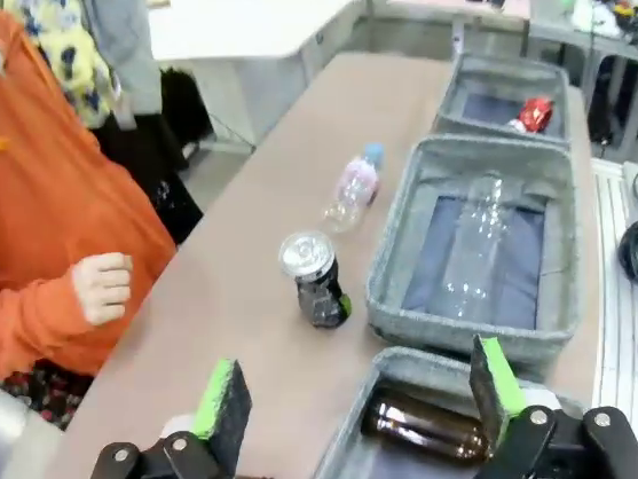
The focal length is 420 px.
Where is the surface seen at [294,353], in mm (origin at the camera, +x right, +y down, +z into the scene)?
(-29, 134, 477)

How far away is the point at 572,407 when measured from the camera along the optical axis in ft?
1.02

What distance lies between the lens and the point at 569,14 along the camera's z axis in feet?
4.62

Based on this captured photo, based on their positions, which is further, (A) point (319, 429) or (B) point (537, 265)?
(B) point (537, 265)

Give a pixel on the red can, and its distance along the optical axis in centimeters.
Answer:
(534, 115), 63.9 centimeters

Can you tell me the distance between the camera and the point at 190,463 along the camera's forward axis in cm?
8.8

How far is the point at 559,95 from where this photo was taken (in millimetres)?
685

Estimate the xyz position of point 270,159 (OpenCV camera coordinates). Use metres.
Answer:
(-0.086, -0.141, 0.726)

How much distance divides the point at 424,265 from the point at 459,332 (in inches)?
6.22

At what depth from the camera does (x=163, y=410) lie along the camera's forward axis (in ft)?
1.47

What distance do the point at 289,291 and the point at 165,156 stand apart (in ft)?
2.80

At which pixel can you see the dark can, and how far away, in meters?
[314, 280], 0.397 meters

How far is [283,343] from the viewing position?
19.24 inches

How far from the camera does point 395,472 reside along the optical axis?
14.38 inches

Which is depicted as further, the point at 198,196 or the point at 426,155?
the point at 198,196

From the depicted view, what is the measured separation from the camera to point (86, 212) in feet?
1.82

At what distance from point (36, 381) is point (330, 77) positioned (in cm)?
95.0

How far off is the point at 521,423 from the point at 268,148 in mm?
712

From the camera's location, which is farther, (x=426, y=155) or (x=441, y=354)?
(x=426, y=155)
